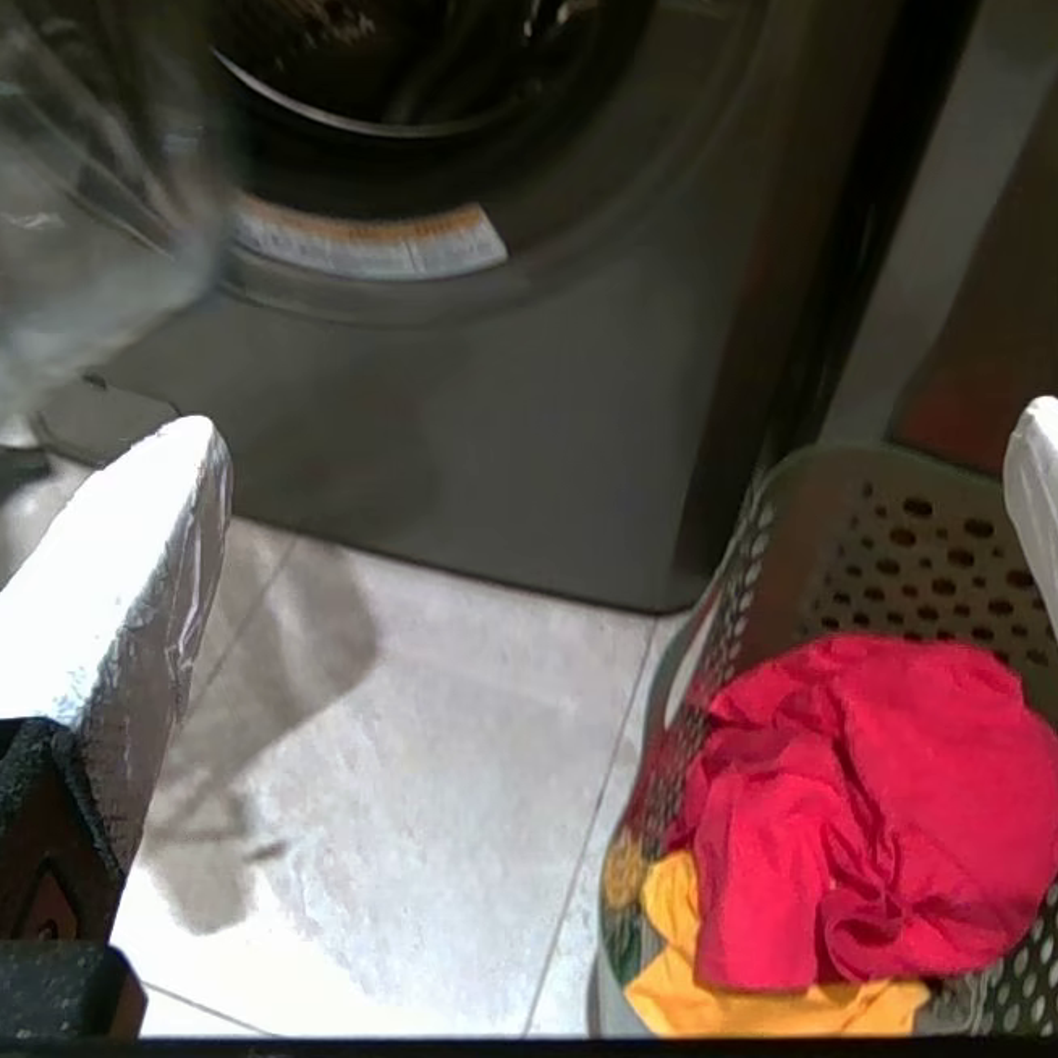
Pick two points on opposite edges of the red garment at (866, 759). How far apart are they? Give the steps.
True size ≈ 22.5 cm
Endpoints: (856, 635), (885, 977)
Size in the image = √((885 - 856)² + (977 - 635)²) = 343 px
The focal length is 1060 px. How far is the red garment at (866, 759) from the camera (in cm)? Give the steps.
Depth = focal length · true size / size in the image = 1060 · 22.5 / 343 = 69.5 cm
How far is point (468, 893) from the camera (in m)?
0.757
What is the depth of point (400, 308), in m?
0.715
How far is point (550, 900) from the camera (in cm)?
75.7
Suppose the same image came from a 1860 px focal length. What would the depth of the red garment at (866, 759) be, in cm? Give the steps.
Depth = focal length · true size / size in the image = 1860 · 22.5 / 343 = 122.0 cm
